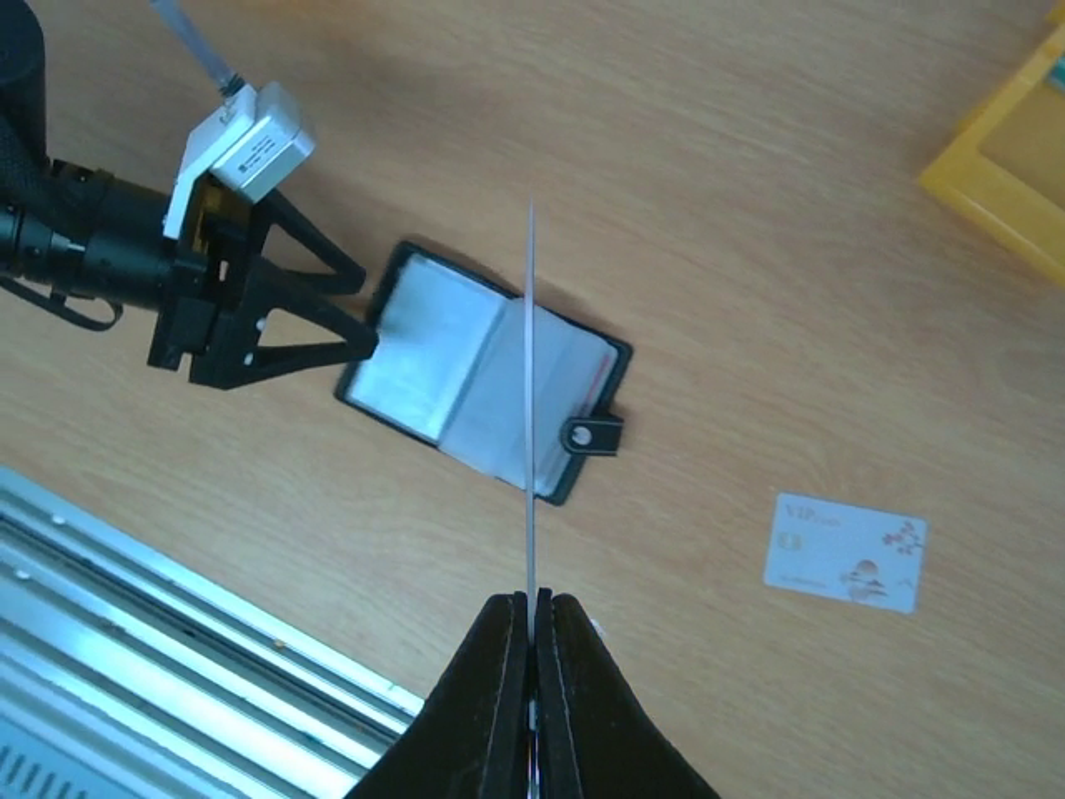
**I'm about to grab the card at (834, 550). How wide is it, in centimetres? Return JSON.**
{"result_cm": 5.3}

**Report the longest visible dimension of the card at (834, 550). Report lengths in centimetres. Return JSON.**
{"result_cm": 8.5}

